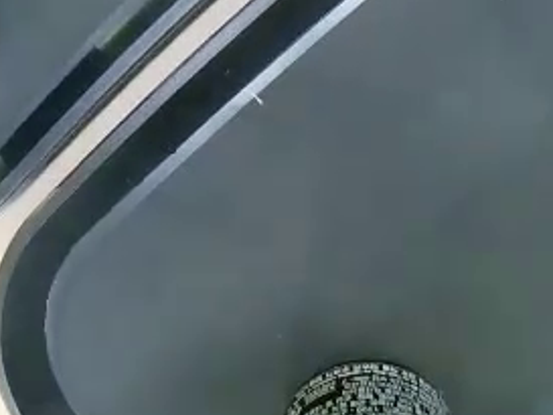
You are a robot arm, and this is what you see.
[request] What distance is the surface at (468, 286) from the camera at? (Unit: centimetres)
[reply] 20.8 cm
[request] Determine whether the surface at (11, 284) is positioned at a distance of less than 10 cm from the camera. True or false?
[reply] False
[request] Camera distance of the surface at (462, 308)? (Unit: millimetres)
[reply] 209 mm
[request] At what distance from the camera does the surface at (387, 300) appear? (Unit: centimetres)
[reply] 21.1 cm
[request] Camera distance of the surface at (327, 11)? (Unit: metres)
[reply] 0.195 m
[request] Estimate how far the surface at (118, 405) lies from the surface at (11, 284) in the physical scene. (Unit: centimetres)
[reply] 5.2 cm
